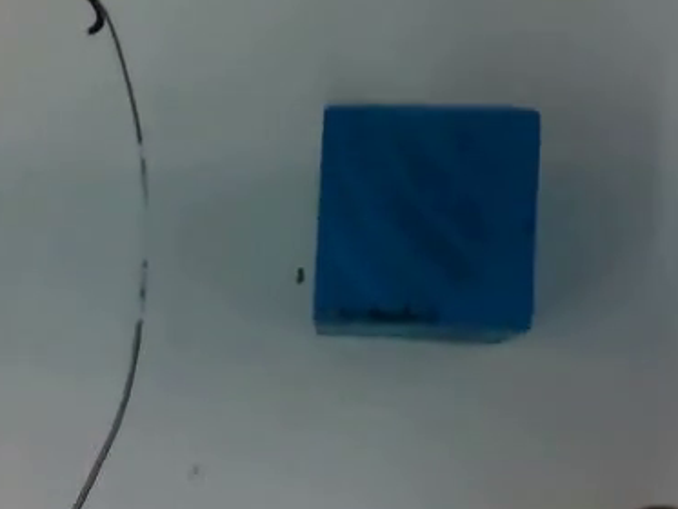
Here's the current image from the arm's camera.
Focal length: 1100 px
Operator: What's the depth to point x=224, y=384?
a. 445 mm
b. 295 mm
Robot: b.
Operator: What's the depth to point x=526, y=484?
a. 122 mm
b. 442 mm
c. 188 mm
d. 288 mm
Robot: d.
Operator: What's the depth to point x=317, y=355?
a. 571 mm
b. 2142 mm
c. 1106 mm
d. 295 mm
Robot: d.
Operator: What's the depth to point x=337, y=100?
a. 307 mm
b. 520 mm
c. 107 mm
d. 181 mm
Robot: a.
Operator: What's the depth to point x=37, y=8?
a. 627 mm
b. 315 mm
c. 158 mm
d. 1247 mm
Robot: b.
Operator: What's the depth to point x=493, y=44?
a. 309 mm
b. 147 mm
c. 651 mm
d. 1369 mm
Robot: a.
